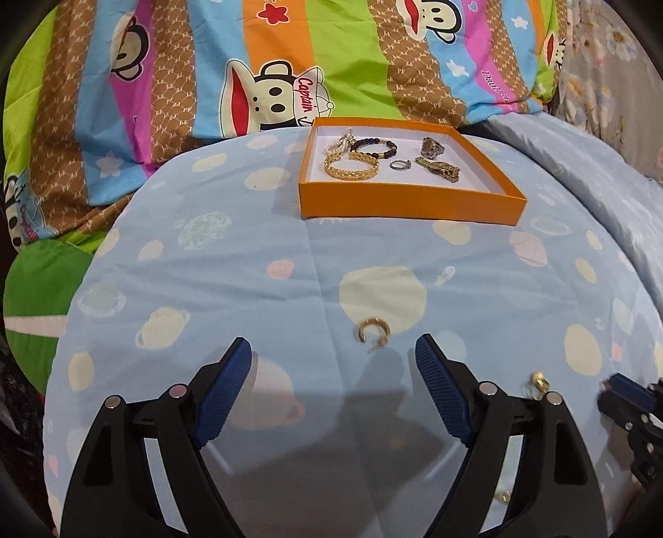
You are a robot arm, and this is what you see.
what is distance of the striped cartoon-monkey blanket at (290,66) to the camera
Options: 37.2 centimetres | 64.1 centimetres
37.2 centimetres
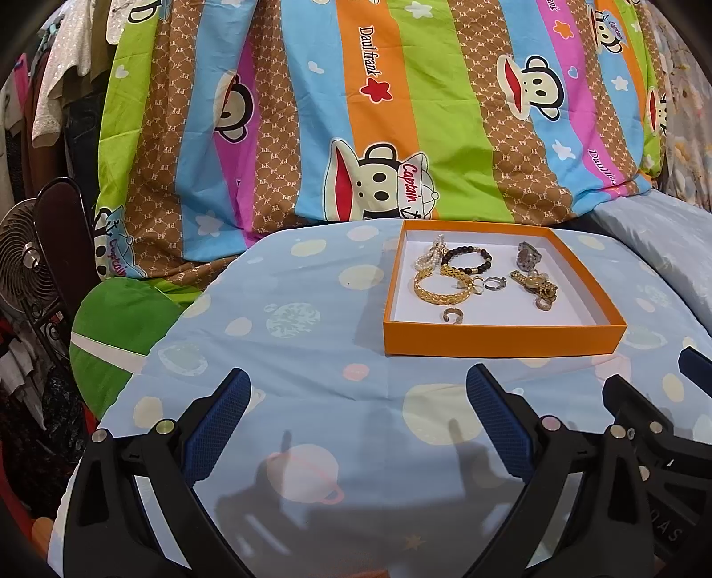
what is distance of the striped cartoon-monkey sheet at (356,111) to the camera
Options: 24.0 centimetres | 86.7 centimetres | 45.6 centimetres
45.6 centimetres
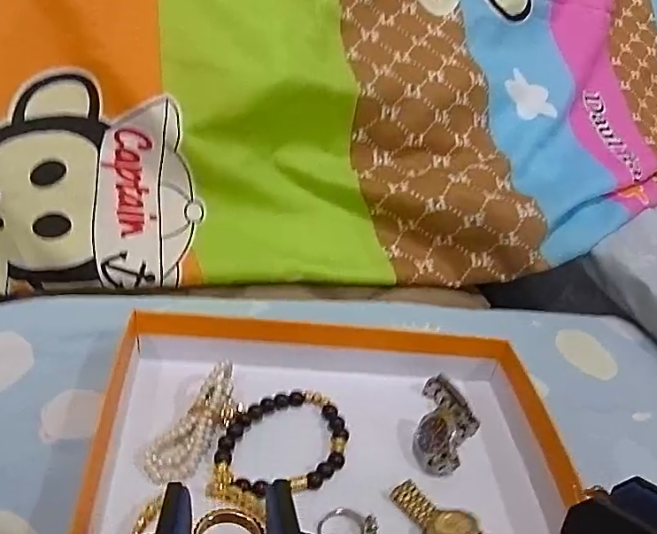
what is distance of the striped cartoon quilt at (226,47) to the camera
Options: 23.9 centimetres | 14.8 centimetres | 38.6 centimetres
38.6 centimetres
